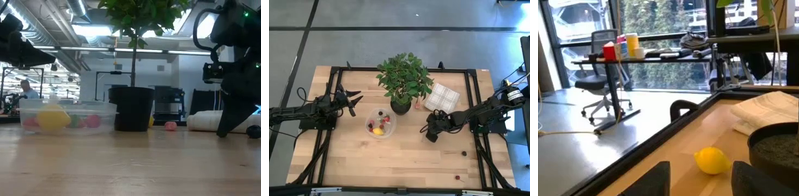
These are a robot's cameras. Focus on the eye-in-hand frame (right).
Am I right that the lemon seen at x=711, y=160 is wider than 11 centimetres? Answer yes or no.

no

